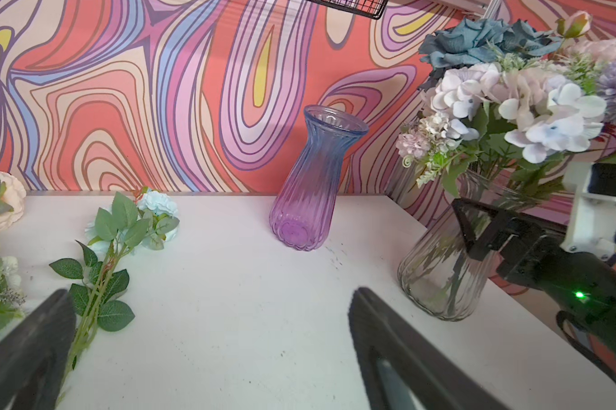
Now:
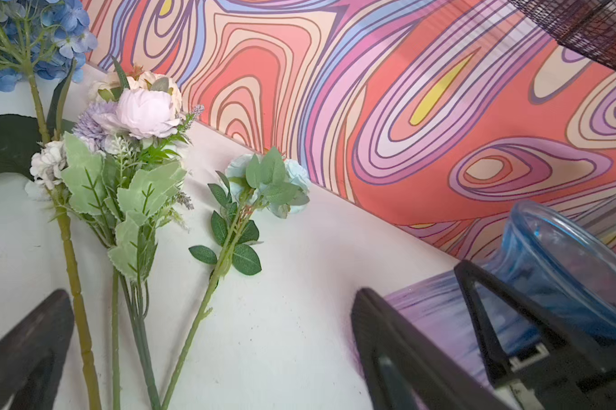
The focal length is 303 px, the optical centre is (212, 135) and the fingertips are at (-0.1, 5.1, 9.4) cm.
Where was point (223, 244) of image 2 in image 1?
[83, 314]
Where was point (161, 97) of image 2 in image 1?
out of view
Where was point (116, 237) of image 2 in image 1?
out of view
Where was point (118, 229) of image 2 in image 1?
out of view
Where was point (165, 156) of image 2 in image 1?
out of view
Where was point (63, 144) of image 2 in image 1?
out of view
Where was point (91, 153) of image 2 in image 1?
out of view
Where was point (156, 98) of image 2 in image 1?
out of view
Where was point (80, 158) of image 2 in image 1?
out of view
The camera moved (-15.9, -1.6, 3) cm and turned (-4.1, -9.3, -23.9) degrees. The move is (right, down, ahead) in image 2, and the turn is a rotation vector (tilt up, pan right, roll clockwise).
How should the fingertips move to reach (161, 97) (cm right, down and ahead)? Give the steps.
In image 1: out of view, so can't triangulate
Estimated depth: about 24.6 cm
Right of the camera: about -4.1 cm
Down from the camera: about -2.9 cm
Offset = (right, down, depth) - fingertips = (-4.1, -2.9, 24.6) - (-0.1, 5.1, 9.4) = (-4.0, -8.0, 15.2) cm
Would the fingertips close on that exact spot? no
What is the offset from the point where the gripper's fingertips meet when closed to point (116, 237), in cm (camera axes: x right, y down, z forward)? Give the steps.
In image 1: out of view, so can't triangulate
Estimated depth: about 23.2 cm
Right of the camera: about -7.3 cm
Down from the camera: about 7.3 cm
Offset = (right, down, depth) - fingertips = (-7.3, 7.3, 23.2) - (-0.1, 5.1, 9.4) = (-7.2, 2.2, 13.8) cm
Would the fingertips close on that exact spot? no
